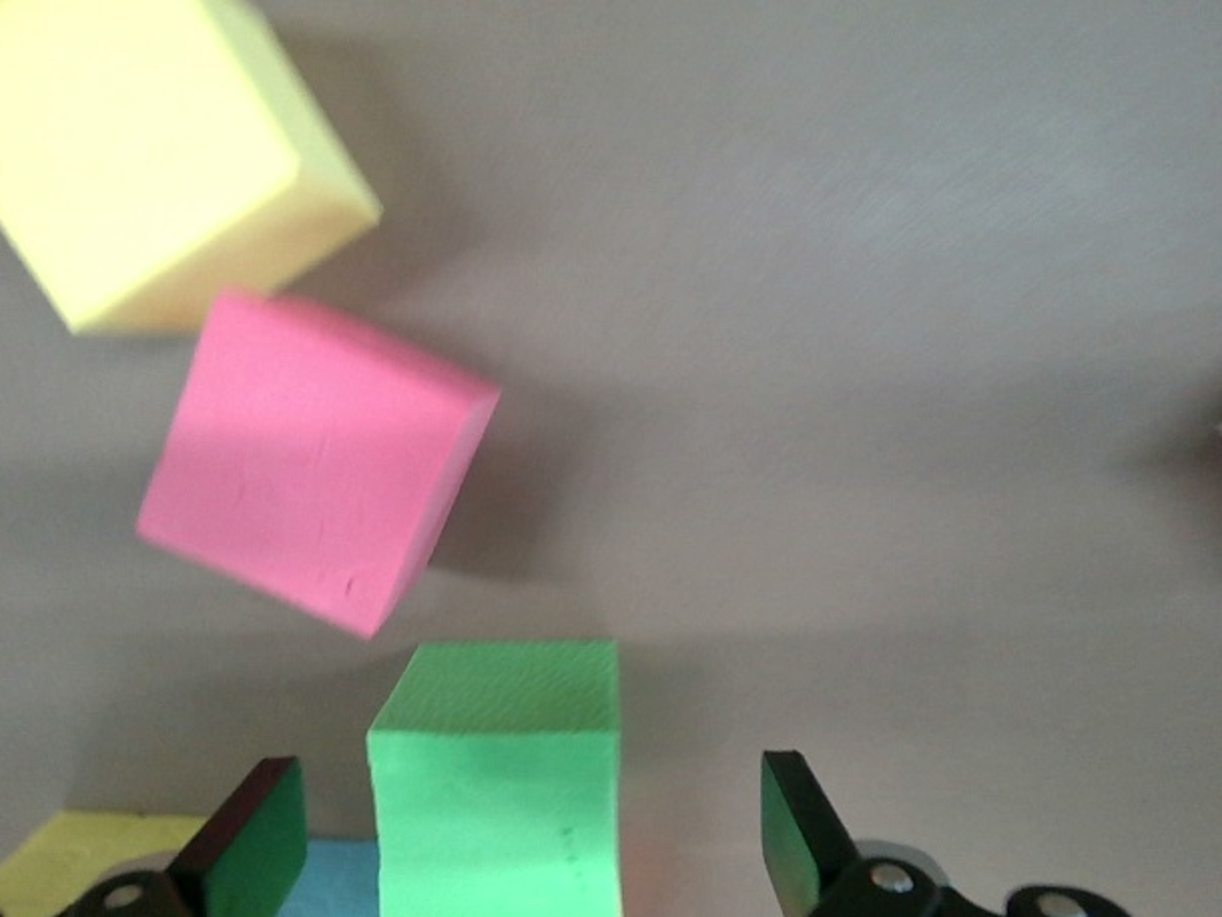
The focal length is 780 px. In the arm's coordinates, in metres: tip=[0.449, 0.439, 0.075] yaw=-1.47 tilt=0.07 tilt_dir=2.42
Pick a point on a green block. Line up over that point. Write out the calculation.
Green block: pixel (500, 791)
Going straight down, the gripper lands at: (540, 730)
Offset right in the image ≈ -0.009 m
Offset up in the image ≈ -0.013 m
Image right, in the arm's axes = (cos(yaw), sin(yaw)) = (cos(-1.47), sin(-1.47)) = (0.101, -0.995)
Image up, in the arm's axes = (-sin(yaw), cos(yaw)) = (0.995, 0.101)
Move = offset right * image right + offset up * image up = -0.009 * (0.101, -0.995) + (-0.013) * (0.995, 0.101) = (-0.014, 0.008) m
Target = tip + move = (0.449, 0.439) + (-0.014, 0.008) = (0.435, 0.447) m
Length of the move = sqrt((-0.014)^2 + 0.008^2) = 0.016 m
Lined up before the move (within 0.02 m)? 0.016 < 0.02, so yes
